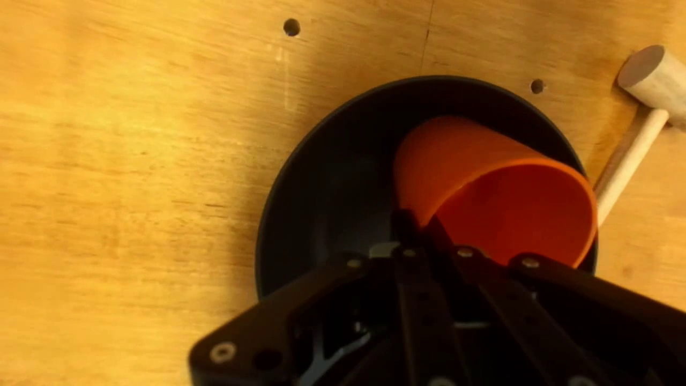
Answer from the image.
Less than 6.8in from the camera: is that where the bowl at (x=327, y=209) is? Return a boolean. False
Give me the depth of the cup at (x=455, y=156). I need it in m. 0.169m.
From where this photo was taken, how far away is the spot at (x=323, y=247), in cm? 23.4cm.
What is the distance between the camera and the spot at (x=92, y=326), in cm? 22.1cm.
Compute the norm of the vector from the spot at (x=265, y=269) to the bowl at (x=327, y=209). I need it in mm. 58mm.
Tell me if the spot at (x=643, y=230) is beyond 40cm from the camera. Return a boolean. False
